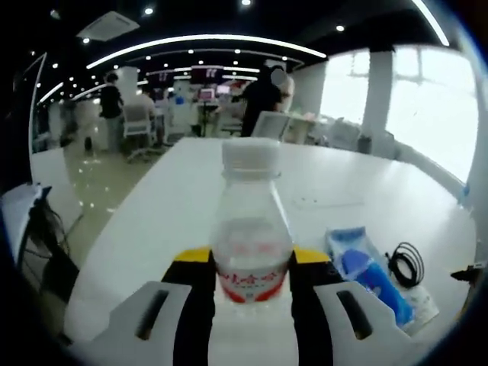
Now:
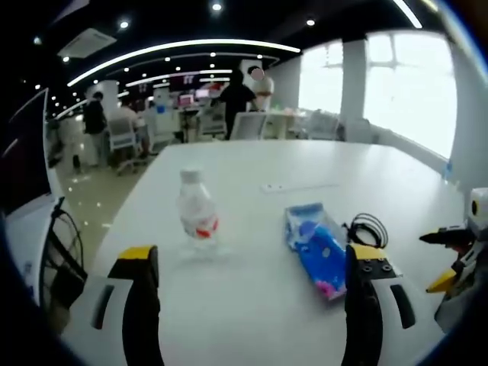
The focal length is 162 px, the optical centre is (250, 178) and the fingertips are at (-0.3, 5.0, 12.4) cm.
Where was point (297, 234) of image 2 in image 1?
[340, 265]
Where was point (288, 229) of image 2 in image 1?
[330, 256]
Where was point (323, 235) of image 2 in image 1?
[377, 272]
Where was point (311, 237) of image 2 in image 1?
[362, 273]
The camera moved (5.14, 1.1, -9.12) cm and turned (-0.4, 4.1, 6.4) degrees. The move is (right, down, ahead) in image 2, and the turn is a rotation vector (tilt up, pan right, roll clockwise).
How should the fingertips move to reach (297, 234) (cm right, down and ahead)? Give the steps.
Match in image 1: (340, 265)
Lens distortion: too large to triangulate
Depth by eye: about 31.6 cm
Right of the camera: about 9.9 cm
Down from the camera: about 11.7 cm
Offset = (right, down, depth) - fingertips = (9.9, 11.7, 31.6) - (-0.3, 5.0, 12.4) = (10.2, 6.7, 19.2) cm
Between the fingers? no
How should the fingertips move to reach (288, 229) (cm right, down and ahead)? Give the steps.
Match in image 1: (330, 256)
Lens distortion: too large to triangulate
Depth by eye: about 33.0 cm
Right of the camera: about 8.2 cm
Down from the camera: about 10.8 cm
Offset = (right, down, depth) - fingertips = (8.2, 10.8, 33.0) - (-0.3, 5.0, 12.4) = (8.5, 5.8, 20.6) cm
Between the fingers? no
